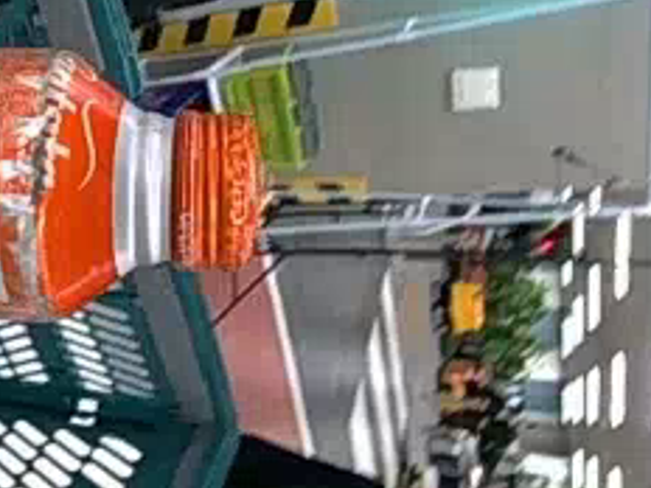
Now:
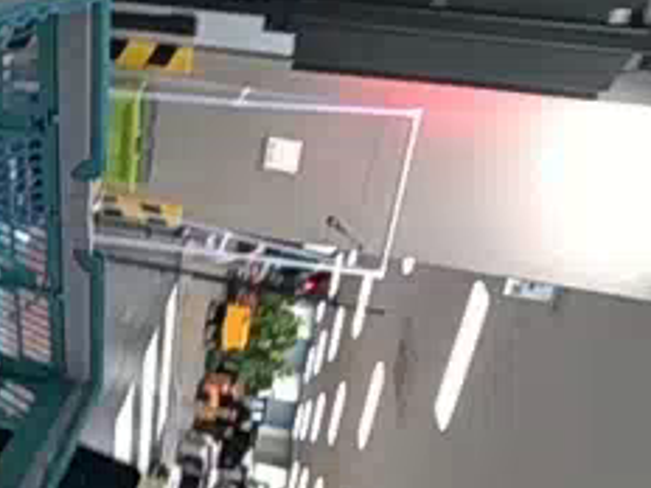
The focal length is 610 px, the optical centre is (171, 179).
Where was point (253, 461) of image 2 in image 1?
[522, 452]
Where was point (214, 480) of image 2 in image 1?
[477, 479]
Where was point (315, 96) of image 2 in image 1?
[504, 3]
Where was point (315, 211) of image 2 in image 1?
[537, 146]
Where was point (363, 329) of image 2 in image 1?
[630, 287]
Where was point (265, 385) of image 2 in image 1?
[516, 367]
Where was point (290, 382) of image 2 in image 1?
[546, 361]
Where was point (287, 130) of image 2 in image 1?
[475, 56]
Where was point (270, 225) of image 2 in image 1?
[481, 177]
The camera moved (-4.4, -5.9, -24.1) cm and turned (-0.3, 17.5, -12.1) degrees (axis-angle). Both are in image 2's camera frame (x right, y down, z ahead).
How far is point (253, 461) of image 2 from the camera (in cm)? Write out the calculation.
Match in image 1: (522, 452)
Lens distortion: small
Without the rotation = (522, 452) rotated by (0.3, -17.5, 12.1) degrees = (251, 463)
Shift in x = 251 − 253 = -2 px, too small to triangulate
Estimated depth ≈ 632.5 cm
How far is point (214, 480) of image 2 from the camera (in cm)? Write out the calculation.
Match in image 1: (477, 479)
Lens distortion: small
Without the rotation = (477, 479) rotated by (0.3, -17.5, 12.1) degrees = (209, 485)
Shift in x = 209 − 214 = -5 px, too small to triangulate
Estimated depth ≈ 645.2 cm
